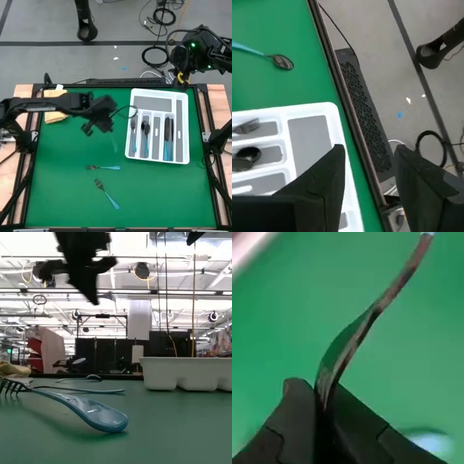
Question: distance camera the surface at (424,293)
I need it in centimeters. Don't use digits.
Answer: Twenty-six centimetres.

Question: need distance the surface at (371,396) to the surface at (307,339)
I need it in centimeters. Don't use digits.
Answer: Seven centimetres.

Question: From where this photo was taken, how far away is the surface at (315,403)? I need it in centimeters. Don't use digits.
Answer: Nine centimetres.

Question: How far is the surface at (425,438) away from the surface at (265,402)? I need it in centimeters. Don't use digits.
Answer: Thirteen centimetres.

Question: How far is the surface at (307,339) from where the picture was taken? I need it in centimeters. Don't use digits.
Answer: Twenty-nine centimetres.

